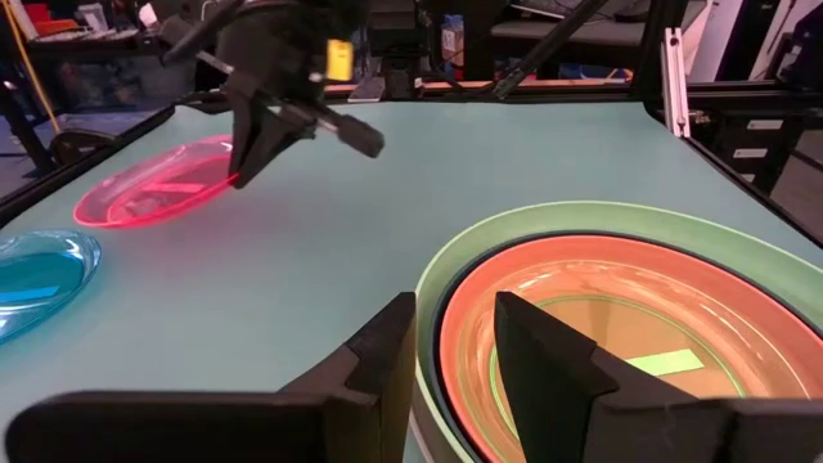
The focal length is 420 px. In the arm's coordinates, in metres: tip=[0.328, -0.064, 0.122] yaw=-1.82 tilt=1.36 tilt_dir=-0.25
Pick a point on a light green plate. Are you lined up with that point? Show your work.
Light green plate: pixel (444, 277)
Going straight down, the gripper lands: below the picture
Error right in the picture ≈ 0.007 m
Error up in the picture ≈ 0.123 m
Picture right, in the arm's axes = (cos(yaw), sin(yaw)) = (cos(-1.82), sin(-1.82)) = (-0.247, -0.969)
Picture up, in the arm's axes = (-sin(yaw), cos(yaw)) = (0.969, -0.247)
Move = error right * picture right + error up * picture up = 0.007 * (-0.247, -0.969) + 0.123 * (0.969, -0.247) = (0.117, -0.037) m
Target = tip + move = (0.328, -0.064) + (0.117, -0.037) = (0.445, -0.101) m
Length of the move = sqrt(0.117^2 + (-0.037)^2) = 0.123 m
Lined up (within 0.02 m)? 0.123 >= 0.02, so no
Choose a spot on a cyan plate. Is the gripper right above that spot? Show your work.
Cyan plate: pixel (32, 277)
Going straight down, the gripper lands: below the picture
Error right in the picture ≈ -0.318 m
Error up in the picture ≈ 0.180 m
Picture right, in the arm's axes = (cos(yaw), sin(yaw)) = (cos(-1.82), sin(-1.82)) = (-0.247, -0.969)
Picture up, in the arm's axes = (-sin(yaw), cos(yaw)) = (0.969, -0.247)
Move = error right * picture right + error up * picture up = -0.318 * (-0.247, -0.969) + 0.180 * (0.969, -0.247) = (0.253, 0.264) m
Target = tip + move = (0.328, -0.064) + (0.253, 0.264) = (0.581, 0.200) m
Length of the move = sqrt(0.253^2 + 0.264^2) = 0.366 m
Lined up (within 0.02 m)? 0.366 >= 0.02, so no
